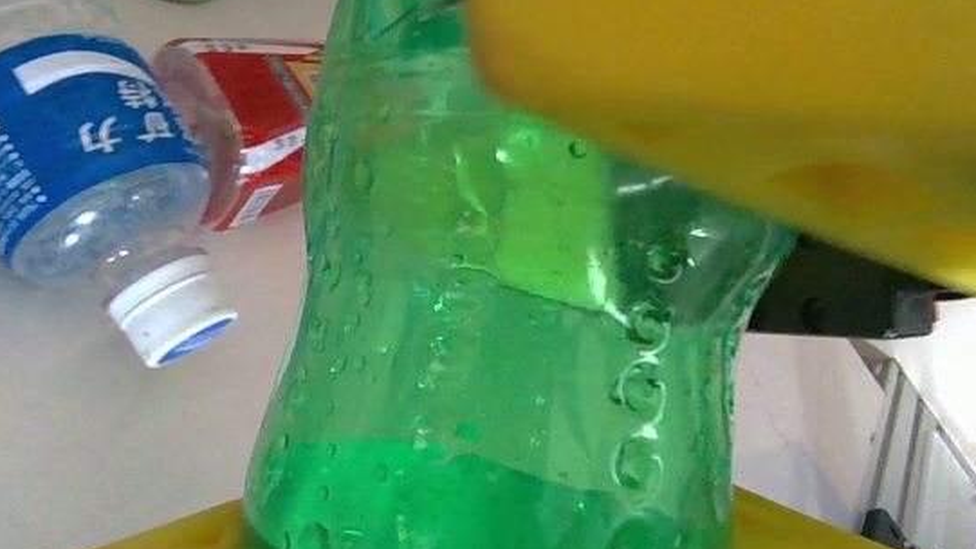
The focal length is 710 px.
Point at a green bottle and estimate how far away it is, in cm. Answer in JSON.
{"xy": [489, 493], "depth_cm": 6.0}
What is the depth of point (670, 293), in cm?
6.4
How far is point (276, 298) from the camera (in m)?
0.270
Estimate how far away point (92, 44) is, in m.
0.195
